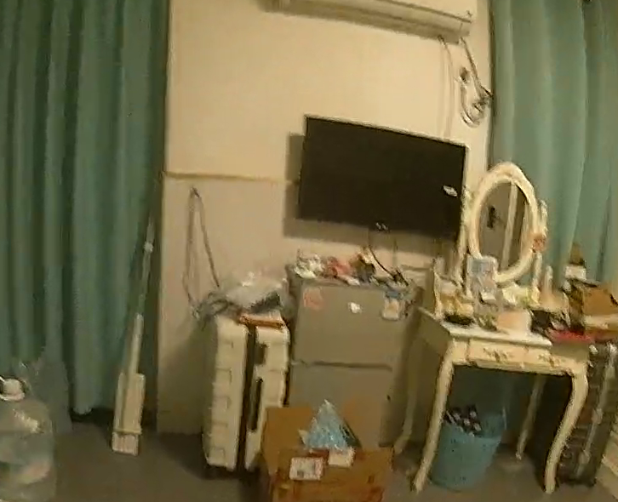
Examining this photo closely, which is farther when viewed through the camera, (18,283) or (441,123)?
(441,123)

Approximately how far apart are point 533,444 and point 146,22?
267.1 cm

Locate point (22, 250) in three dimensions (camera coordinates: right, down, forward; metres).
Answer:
(-1.244, -0.044, 2.078)

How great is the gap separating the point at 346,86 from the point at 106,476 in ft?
6.248

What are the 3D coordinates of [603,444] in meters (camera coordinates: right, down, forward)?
(1.491, 0.798, 2.144)

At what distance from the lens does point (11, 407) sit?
4.844ft

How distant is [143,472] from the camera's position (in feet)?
6.118

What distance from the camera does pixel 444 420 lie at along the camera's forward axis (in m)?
2.061

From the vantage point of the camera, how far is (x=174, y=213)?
2171 millimetres

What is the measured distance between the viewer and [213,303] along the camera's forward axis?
7.044 ft

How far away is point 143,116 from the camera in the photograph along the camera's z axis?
215.2cm

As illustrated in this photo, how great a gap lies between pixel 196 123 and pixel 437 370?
1419 mm

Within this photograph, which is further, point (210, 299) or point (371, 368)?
point (210, 299)

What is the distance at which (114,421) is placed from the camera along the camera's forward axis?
2037 mm

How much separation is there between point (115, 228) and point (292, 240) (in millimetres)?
756

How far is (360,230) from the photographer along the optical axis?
2.273 metres

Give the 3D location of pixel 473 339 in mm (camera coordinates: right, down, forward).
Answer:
(647, 306, 1954)

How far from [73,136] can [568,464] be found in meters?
2.693

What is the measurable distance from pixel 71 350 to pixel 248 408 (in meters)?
0.902

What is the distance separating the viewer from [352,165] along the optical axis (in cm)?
218.7

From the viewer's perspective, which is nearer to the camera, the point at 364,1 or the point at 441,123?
the point at 364,1
